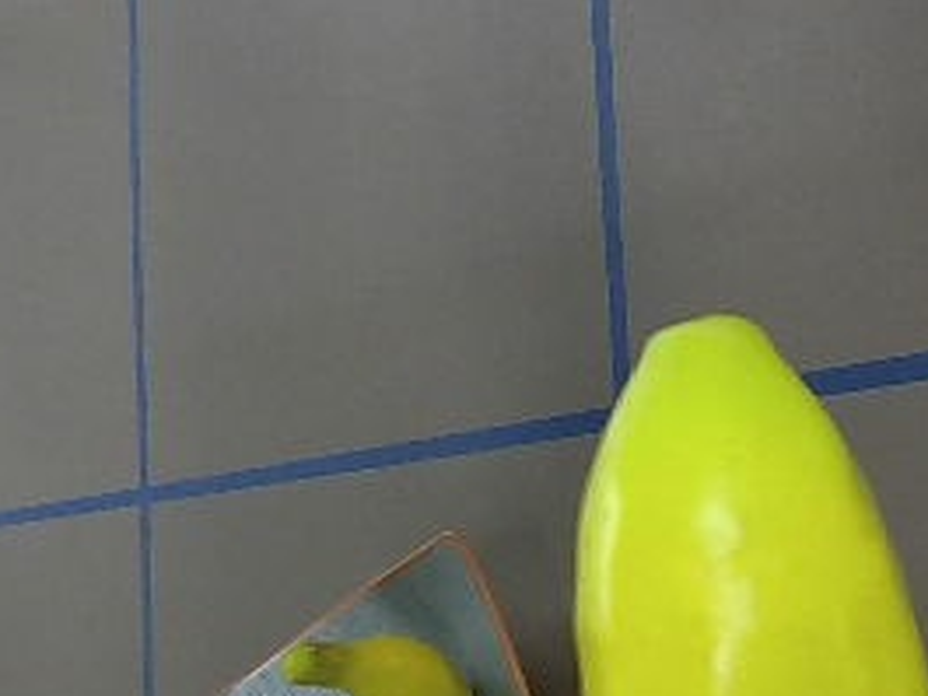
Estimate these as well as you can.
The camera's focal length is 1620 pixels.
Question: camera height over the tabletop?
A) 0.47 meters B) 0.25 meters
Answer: A

